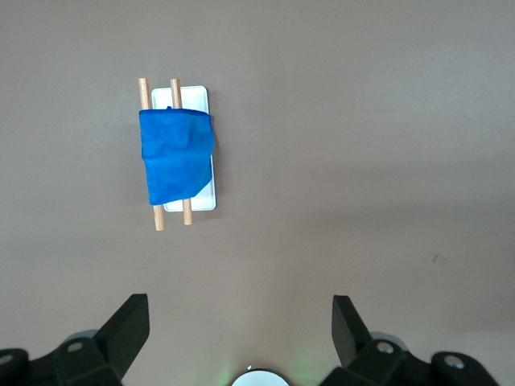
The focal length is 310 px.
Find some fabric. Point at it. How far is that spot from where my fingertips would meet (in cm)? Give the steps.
Where the fingertips would meet: pixel (240, 314), depth ≈ 16.4 cm
Fabric: pixel (178, 138), depth ≈ 50.1 cm
Ahead = object depth - fingertip depth = 50.1 - 16.4 = 33.7 cm
Right of the fingertips ≈ -12.1 cm
Down from the fingertips ≈ -15.5 cm
Distance = √(ahead² + right² + down²) = √(33.7² + (-12.1)² + (-15.5)²) = 39.0 cm
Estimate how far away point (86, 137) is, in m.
0.623
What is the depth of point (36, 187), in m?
0.646
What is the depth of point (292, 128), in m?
0.602
